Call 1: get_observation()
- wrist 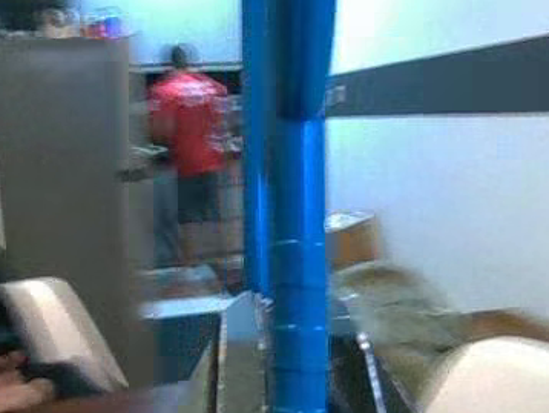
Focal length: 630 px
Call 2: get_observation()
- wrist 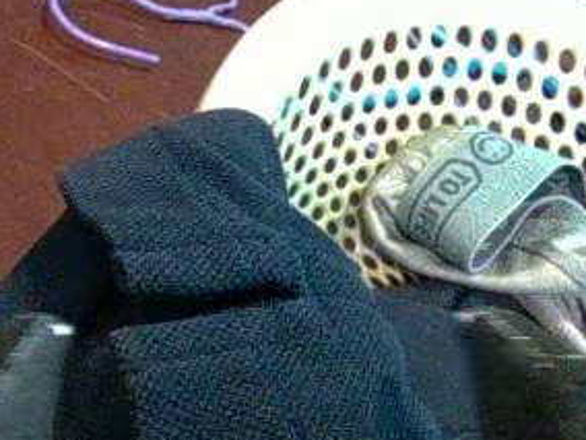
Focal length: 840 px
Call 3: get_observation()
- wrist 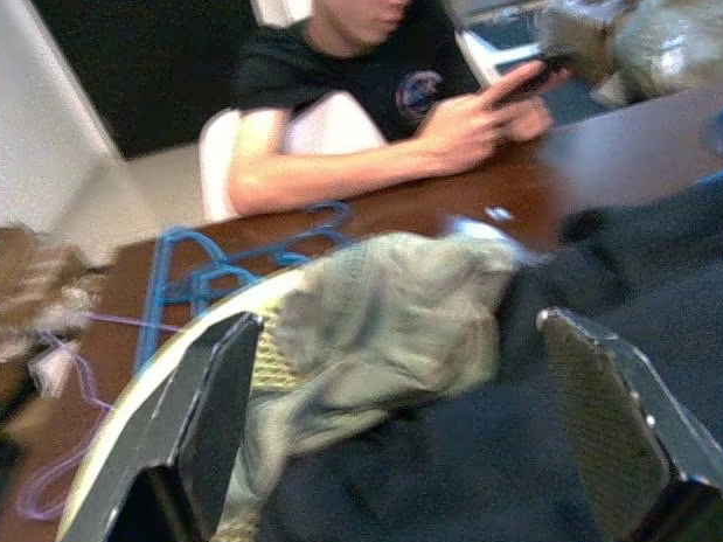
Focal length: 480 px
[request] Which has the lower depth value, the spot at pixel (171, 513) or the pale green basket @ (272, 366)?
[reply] the spot at pixel (171, 513)
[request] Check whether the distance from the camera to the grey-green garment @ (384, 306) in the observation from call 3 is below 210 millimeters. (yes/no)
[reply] no
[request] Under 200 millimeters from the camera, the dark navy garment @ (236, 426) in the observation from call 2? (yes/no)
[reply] yes
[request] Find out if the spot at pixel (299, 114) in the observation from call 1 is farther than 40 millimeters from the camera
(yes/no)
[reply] yes
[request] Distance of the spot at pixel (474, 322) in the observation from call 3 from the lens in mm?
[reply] about 288 millimeters
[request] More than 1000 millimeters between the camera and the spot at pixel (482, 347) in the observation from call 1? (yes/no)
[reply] no
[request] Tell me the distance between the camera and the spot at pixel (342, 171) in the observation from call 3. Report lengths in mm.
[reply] about 592 millimeters
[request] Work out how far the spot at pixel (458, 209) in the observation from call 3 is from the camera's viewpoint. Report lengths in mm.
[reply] about 539 millimeters
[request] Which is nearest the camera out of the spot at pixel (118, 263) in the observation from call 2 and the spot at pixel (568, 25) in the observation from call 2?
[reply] the spot at pixel (118, 263) in the observation from call 2
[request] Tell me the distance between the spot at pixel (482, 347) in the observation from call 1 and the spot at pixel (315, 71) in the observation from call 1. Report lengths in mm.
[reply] about 860 millimeters
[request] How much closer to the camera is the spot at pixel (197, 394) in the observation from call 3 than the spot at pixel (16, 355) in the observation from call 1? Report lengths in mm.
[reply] 733 millimeters
